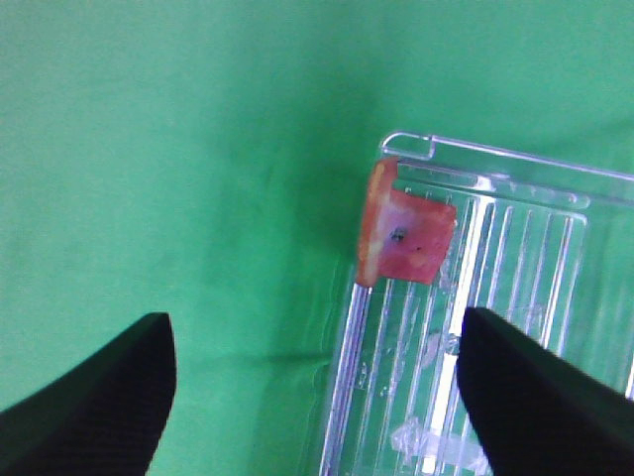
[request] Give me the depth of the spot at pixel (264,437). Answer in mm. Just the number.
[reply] 248
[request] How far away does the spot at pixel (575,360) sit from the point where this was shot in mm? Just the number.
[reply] 255
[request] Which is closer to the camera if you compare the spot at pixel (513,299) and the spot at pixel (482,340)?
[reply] spot at pixel (482,340)
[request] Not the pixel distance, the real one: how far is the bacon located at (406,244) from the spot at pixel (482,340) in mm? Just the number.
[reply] 139
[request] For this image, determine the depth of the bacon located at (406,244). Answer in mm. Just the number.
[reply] 244
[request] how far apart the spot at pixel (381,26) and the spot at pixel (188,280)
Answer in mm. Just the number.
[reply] 156
